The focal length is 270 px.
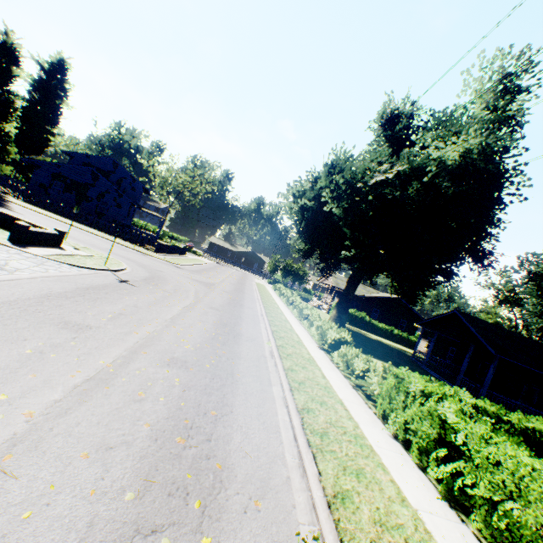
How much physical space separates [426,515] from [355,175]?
19.2 m

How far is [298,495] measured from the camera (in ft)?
14.4

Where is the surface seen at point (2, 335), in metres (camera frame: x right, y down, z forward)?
(-5.32, 1.27, 5.38)

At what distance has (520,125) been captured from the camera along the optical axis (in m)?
20.2

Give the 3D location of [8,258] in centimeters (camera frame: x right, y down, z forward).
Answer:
(-947, -47, 979)

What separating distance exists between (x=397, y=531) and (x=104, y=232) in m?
33.4

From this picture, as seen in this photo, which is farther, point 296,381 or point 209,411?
point 296,381

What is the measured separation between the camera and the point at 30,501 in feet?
9.36

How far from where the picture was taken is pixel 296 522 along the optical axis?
389 cm

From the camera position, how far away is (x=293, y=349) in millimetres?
12828

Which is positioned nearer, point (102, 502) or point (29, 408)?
point (102, 502)

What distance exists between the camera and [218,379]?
23.5ft

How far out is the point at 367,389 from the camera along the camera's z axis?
10.2 m

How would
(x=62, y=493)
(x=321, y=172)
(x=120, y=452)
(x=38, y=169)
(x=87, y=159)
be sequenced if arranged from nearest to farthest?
(x=62, y=493), (x=120, y=452), (x=321, y=172), (x=38, y=169), (x=87, y=159)

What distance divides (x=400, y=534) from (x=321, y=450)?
1.74 m

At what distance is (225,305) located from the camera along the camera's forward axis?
17.1 metres

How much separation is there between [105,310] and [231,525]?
7329 mm

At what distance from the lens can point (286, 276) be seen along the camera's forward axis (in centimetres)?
6219

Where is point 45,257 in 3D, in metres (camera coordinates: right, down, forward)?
(-9.67, -0.60, 11.62)

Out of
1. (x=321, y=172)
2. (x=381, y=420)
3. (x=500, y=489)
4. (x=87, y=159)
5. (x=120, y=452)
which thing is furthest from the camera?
(x=87, y=159)

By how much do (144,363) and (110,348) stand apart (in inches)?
36.3

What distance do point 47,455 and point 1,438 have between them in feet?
1.99

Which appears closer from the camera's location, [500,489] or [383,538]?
[383,538]
